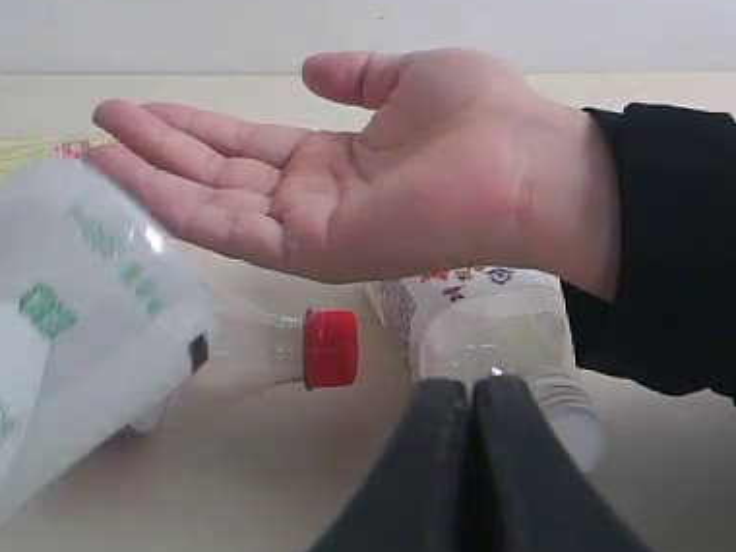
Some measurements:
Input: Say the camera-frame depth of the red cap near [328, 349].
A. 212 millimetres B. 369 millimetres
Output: B
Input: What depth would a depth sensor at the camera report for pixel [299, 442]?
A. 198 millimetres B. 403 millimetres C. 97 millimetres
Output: B
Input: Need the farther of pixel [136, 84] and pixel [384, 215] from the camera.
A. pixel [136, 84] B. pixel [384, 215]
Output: A
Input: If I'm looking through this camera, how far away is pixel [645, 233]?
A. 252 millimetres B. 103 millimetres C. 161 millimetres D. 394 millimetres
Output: A
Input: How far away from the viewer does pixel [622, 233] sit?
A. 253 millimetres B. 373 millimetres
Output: A
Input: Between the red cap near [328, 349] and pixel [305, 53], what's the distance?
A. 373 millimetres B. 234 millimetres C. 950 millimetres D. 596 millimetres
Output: A
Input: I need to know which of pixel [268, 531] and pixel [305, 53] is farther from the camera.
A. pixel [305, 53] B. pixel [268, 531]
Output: A
